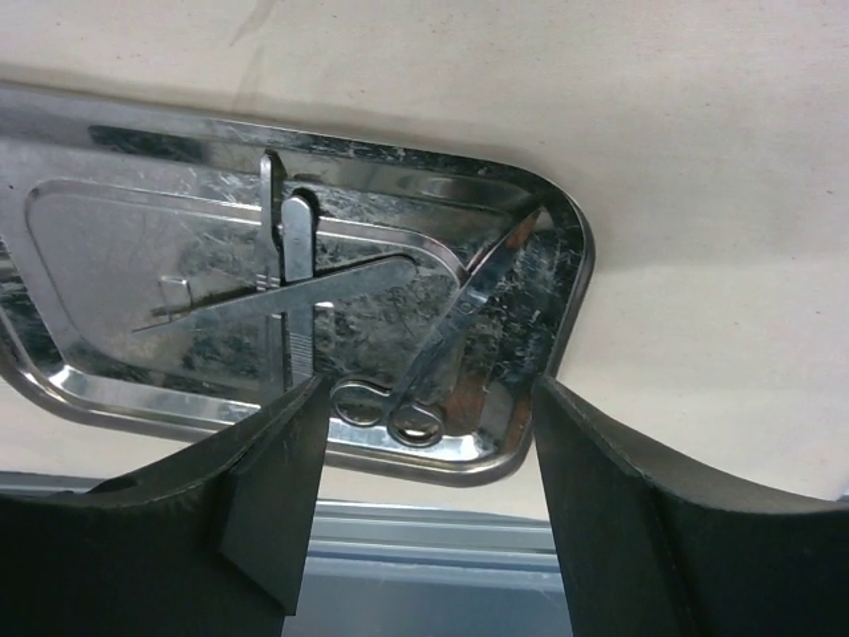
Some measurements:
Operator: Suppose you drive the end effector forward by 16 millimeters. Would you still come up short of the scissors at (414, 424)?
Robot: yes
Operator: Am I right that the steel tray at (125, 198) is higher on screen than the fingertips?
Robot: Yes.
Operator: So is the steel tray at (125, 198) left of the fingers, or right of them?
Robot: Left, as far as I can tell.
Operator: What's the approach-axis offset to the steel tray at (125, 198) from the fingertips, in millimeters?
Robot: 71 millimeters more.
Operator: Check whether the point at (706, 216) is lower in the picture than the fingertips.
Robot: No.
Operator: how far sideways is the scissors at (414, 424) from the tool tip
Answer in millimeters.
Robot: It's 8 millimeters left.
